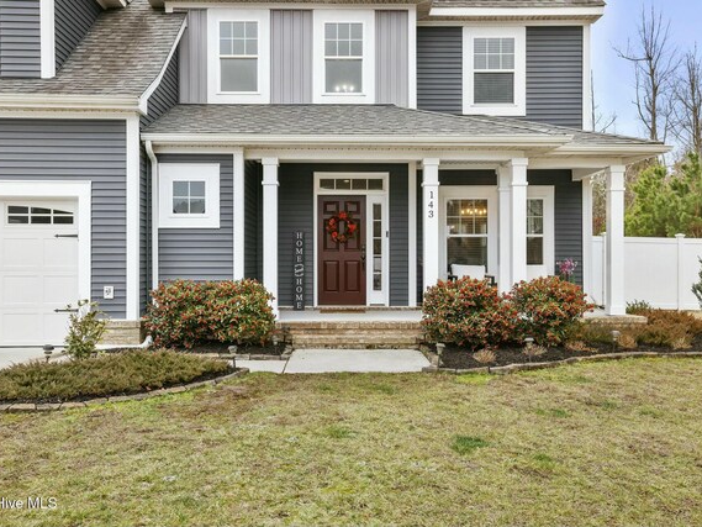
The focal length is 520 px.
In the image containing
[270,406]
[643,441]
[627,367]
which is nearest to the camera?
[643,441]

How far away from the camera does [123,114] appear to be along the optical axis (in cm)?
726

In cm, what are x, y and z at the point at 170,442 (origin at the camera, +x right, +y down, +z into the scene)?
(-134, 133, 385)

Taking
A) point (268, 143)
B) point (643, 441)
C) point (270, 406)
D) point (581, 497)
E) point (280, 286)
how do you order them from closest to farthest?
point (581, 497), point (643, 441), point (270, 406), point (268, 143), point (280, 286)

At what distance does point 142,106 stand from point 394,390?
17.0 ft

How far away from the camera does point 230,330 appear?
695cm

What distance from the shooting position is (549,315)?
23.3 feet

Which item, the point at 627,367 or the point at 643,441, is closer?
the point at 643,441

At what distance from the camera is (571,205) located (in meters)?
10.1

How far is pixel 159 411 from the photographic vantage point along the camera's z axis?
15.1 feet

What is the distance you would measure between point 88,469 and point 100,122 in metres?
5.43

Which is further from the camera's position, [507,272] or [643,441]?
[507,272]

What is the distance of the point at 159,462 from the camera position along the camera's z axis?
3476mm

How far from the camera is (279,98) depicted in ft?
31.1

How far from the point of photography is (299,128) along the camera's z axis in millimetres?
7929

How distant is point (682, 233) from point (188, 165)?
11.0 metres

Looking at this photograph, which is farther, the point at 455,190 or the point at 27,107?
the point at 455,190

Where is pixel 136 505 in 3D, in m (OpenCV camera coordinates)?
(-1.20, 1.35, 2.89)

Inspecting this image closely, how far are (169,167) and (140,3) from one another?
4.24 m

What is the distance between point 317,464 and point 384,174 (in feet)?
23.1

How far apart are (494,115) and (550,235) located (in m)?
2.55

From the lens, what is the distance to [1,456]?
358 centimetres

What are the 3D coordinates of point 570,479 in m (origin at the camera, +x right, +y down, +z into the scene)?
(1.36, 1.34, 3.27)
